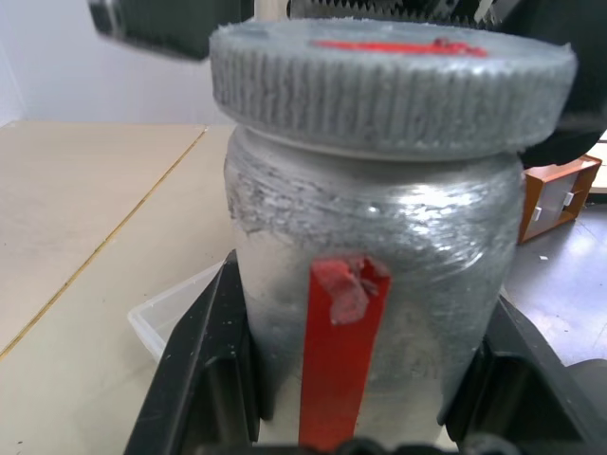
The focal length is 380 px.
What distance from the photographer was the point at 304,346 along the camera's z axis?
55mm

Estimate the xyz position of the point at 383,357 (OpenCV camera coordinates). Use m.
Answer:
(0.012, 0.019, 0.055)

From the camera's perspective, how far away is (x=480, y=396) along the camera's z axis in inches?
2.50

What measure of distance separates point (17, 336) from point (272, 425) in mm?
263

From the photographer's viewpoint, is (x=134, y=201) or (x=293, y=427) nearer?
(x=293, y=427)

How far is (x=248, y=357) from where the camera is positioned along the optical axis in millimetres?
62

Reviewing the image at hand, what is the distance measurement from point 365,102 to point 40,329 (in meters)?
0.30

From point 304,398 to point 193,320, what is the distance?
2.3cm

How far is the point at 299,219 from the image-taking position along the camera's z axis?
0.05 metres

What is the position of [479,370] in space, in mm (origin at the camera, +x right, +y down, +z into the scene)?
(29, 24, 62)

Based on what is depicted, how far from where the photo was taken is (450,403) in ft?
0.22

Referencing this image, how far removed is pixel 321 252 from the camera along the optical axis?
0.05m

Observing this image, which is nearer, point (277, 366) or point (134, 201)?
point (277, 366)

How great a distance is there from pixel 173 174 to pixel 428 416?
448 millimetres

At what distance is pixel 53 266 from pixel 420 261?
13.83 inches

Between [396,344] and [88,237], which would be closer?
[396,344]

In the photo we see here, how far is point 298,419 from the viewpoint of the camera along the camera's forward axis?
6.5 cm

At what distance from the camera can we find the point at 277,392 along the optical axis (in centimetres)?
6.4

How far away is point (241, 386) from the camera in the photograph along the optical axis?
0.202ft

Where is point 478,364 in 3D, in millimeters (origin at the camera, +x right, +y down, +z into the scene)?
(29, 23, 62)
